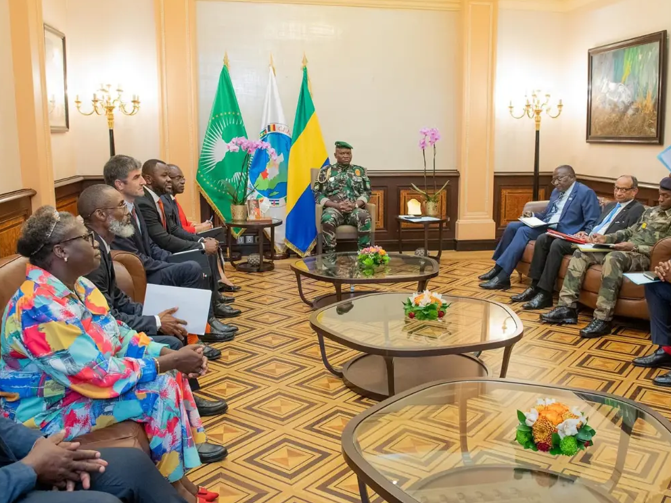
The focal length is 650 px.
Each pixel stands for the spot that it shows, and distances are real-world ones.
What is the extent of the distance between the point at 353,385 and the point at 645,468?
1.90m

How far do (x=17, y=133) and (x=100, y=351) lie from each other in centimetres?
307

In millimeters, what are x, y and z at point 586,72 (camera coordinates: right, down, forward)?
(2901, -2071, 7427)

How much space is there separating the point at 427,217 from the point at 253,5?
10.1 feet

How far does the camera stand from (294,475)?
108 inches

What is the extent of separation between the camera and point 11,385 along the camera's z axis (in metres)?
2.16

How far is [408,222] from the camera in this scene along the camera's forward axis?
25.6ft

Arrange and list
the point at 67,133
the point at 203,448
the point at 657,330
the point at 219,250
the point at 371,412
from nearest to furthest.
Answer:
1. the point at 371,412
2. the point at 203,448
3. the point at 657,330
4. the point at 219,250
5. the point at 67,133

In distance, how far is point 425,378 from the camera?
3.62 meters

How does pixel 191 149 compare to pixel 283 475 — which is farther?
pixel 191 149

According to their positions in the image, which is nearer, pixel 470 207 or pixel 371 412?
pixel 371 412

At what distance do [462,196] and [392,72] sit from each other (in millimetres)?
1701

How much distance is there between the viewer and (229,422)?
3.32 meters

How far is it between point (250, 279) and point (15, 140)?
2.65 meters

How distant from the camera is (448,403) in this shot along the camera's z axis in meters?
2.56

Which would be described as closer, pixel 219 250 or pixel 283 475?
pixel 283 475

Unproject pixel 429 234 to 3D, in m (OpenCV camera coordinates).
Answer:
(1.18, -0.21, 8.09)

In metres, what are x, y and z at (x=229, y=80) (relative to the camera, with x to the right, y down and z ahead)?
(-1.15, -1.88, 7.26)

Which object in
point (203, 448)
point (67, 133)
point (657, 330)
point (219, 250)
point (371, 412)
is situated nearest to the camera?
point (371, 412)

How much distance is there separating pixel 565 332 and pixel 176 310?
2.96 m

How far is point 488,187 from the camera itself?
793 cm

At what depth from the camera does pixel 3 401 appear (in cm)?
221

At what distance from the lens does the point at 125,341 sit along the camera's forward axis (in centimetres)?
256
